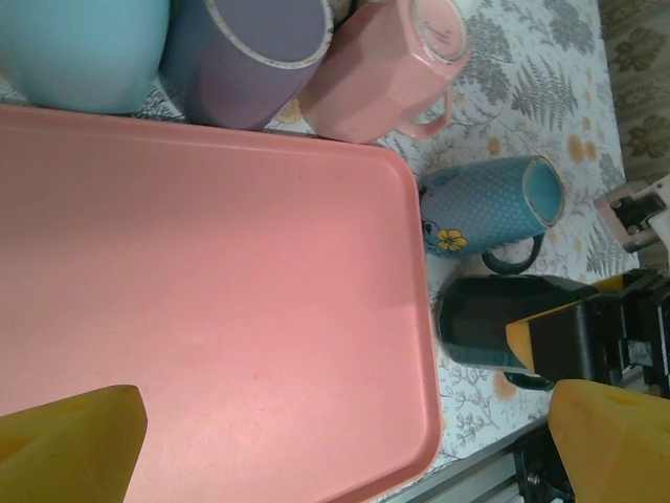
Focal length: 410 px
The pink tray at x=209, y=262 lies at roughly 262 millimeters from the camera.
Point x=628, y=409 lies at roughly 74 millimeters from the camera.
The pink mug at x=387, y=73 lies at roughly 248 millimeters from the camera.
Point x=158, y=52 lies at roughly 215 millimeters from the camera.
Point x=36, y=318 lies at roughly 210 millimeters from the camera.
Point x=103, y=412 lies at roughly 80 millimeters from the camera.
